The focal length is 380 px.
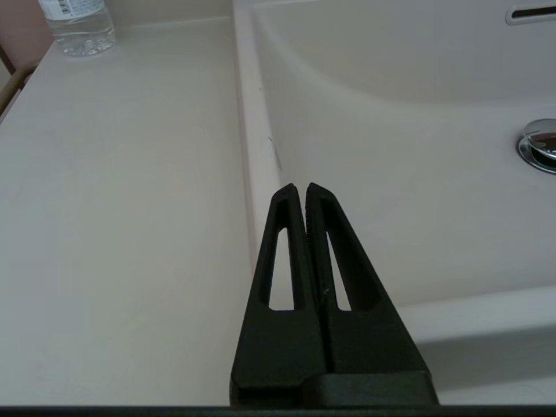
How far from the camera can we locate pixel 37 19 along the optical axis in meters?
0.497

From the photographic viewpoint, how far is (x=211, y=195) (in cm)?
32.3

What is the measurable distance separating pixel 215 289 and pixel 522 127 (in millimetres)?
359

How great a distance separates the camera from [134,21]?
52.5 cm

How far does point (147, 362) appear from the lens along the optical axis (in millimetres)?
235

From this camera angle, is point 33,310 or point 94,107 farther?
point 94,107

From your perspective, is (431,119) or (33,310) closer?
(33,310)

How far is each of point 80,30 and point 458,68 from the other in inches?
17.16

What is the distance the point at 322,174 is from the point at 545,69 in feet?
0.916

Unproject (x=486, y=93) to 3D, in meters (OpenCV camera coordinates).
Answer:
(0.229, -0.127, 0.424)

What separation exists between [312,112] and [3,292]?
31.8 centimetres

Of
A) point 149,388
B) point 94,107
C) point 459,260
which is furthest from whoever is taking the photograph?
point 94,107

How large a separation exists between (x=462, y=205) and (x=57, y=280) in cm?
33.5

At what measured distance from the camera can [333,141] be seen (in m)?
0.389

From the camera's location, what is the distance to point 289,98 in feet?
1.281

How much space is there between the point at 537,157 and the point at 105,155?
0.417 metres

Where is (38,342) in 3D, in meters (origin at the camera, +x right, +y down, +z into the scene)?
(-0.161, 0.090, 0.246)

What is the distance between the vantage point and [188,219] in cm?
30.7

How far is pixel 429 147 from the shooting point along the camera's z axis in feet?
1.261

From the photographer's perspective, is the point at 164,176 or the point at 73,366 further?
the point at 164,176

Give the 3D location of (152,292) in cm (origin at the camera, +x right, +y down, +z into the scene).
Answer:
(-9.0, 6.0, 26.7)

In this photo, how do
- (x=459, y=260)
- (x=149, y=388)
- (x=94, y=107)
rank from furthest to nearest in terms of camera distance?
(x=94, y=107) → (x=459, y=260) → (x=149, y=388)

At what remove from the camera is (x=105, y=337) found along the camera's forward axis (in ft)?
0.810
